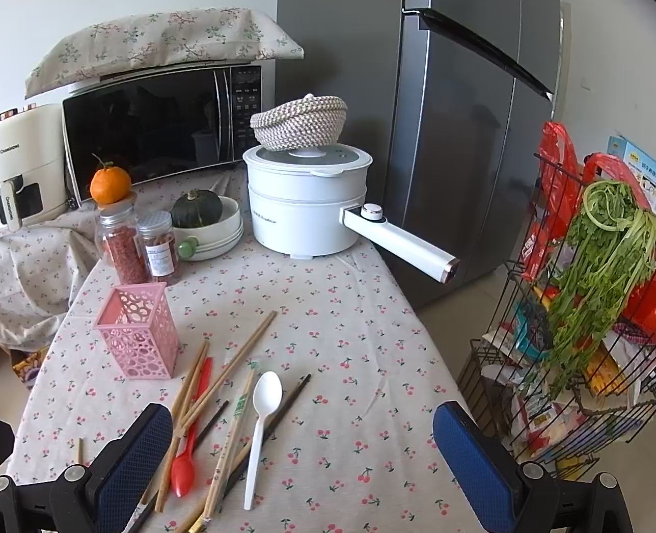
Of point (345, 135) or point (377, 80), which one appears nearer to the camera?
point (377, 80)

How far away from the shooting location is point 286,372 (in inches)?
14.41

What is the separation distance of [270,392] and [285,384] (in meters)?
0.029

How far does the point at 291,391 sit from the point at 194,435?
0.408 ft

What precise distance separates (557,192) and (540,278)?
0.404ft

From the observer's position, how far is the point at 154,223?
1.416ft

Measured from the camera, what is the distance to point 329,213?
20.65 inches

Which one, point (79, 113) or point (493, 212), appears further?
point (493, 212)

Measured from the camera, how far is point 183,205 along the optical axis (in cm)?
52.9

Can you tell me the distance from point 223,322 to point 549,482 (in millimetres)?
434

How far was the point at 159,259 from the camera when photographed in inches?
17.84

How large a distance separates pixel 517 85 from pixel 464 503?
0.990m

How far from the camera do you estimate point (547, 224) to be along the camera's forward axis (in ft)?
1.192

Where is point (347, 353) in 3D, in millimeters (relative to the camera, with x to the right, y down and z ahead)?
(26, 113, 401)

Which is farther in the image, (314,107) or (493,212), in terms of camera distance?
(493,212)

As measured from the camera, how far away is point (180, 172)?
64.1cm

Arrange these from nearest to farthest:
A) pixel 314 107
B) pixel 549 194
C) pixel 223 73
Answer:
pixel 549 194 < pixel 314 107 < pixel 223 73

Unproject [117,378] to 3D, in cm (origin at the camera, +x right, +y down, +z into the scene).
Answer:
(-27.4, 13.7, 32.3)

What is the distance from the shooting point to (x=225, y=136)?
2.141 ft

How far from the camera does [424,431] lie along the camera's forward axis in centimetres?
30.2

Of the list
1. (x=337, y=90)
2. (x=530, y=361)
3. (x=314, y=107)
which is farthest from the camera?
(x=337, y=90)

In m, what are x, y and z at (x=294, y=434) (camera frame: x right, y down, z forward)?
(-0.033, 0.175, 0.294)

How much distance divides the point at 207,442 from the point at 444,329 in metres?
0.790
